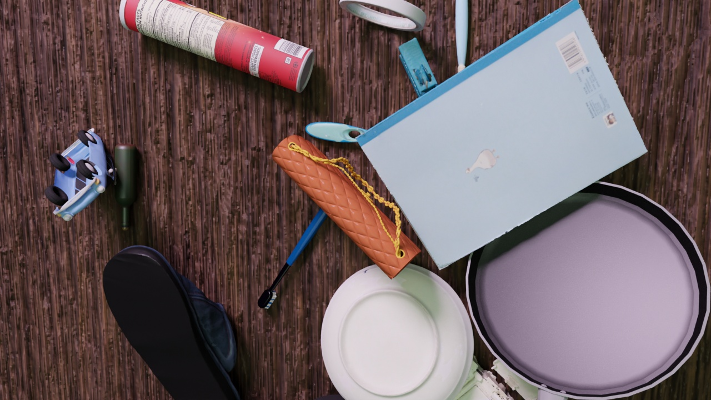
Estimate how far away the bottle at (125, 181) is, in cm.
62.5
